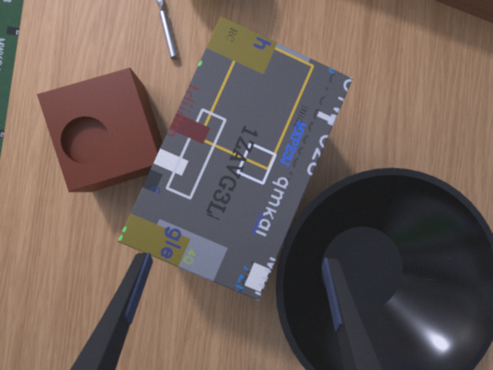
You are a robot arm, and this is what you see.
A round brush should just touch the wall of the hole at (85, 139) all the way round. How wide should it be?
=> About 34 millimetres.
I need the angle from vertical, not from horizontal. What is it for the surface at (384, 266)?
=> About 90 degrees.
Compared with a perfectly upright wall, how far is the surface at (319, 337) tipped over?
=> About 44 degrees.
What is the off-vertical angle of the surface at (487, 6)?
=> About 0 degrees.
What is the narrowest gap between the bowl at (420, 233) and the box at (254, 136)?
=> About 7 millimetres.
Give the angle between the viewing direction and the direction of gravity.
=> About 4 degrees.
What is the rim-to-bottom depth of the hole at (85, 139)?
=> About 7 millimetres.
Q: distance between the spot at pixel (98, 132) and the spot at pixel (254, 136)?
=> About 121 millimetres.
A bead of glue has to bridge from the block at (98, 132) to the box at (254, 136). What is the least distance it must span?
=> About 7 millimetres.
